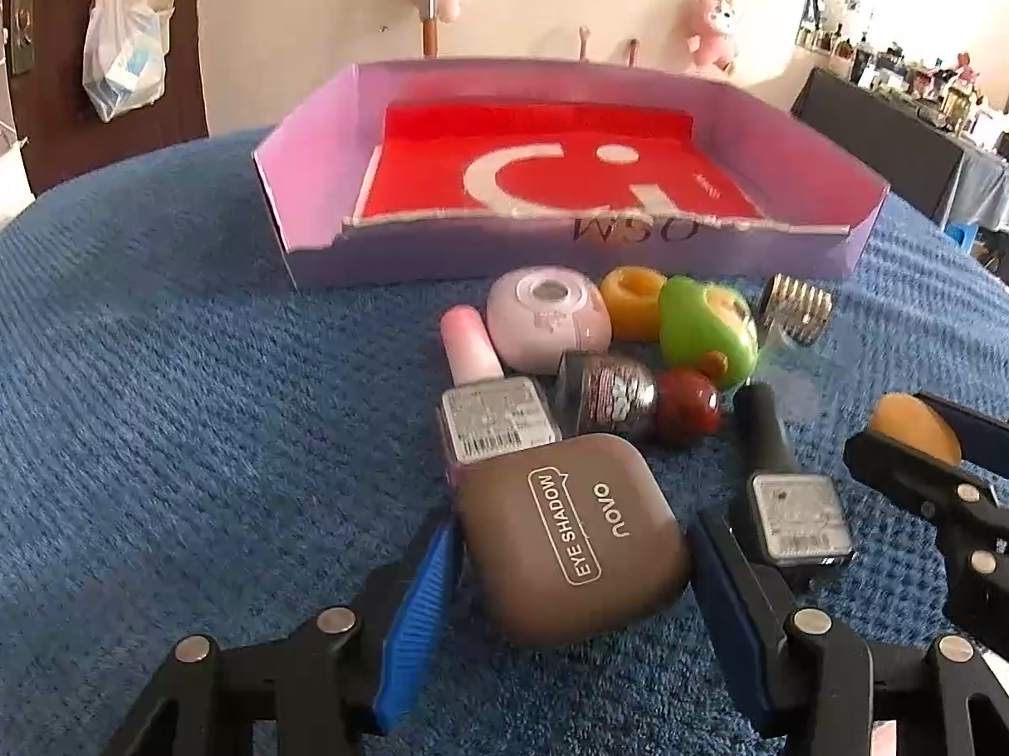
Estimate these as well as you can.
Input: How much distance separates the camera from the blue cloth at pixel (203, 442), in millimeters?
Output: about 149 mm
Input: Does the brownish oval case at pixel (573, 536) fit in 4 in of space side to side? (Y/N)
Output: Y
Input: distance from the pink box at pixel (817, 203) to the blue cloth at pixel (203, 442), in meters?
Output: about 0.365 m
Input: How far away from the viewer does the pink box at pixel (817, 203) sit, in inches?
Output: about 11.9 in
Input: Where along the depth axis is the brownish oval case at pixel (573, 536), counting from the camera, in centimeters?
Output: about 11.1 cm
